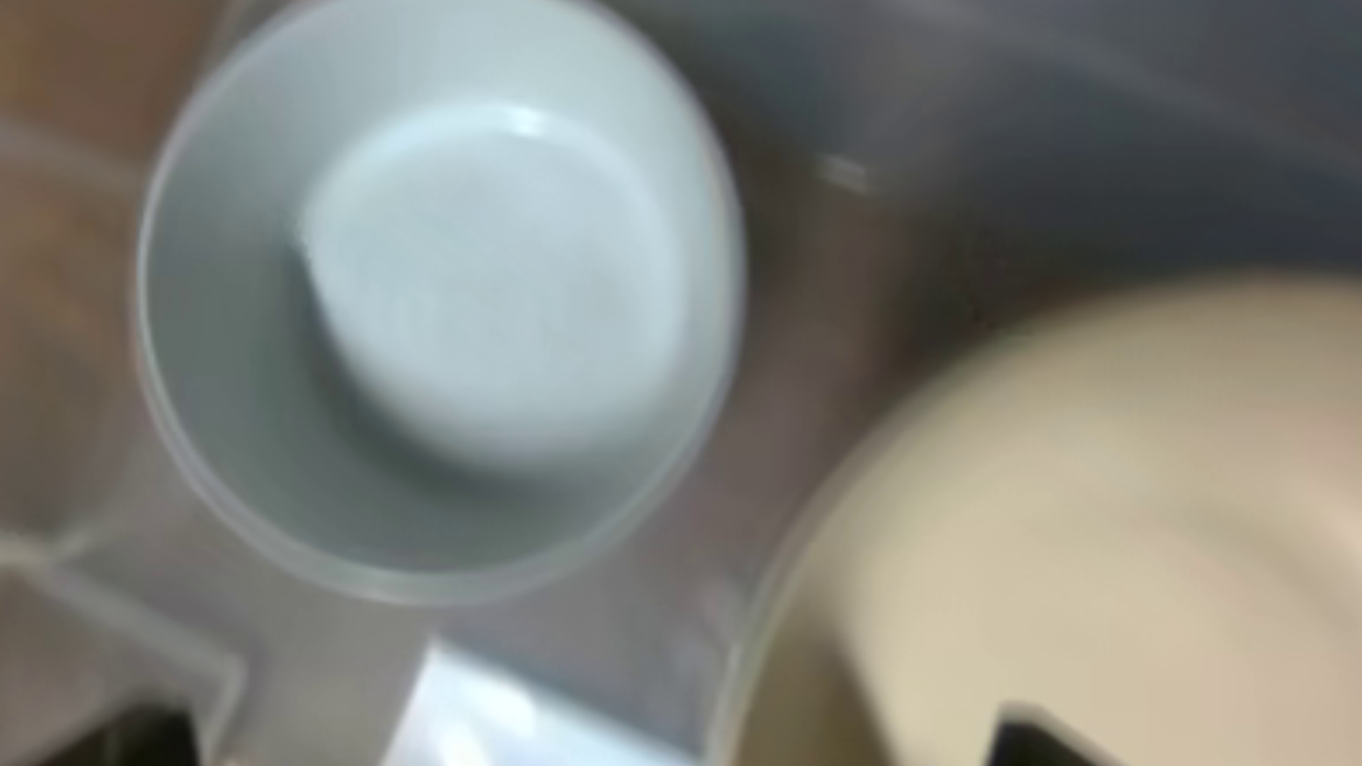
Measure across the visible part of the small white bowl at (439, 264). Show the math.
True size ~ 12.5 cm
Opposite edges: (138, 285), (740, 285)
Size in the image = 740 - 138 = 602 px
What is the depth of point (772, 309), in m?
0.282
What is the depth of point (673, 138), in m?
0.229
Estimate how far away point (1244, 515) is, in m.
0.213
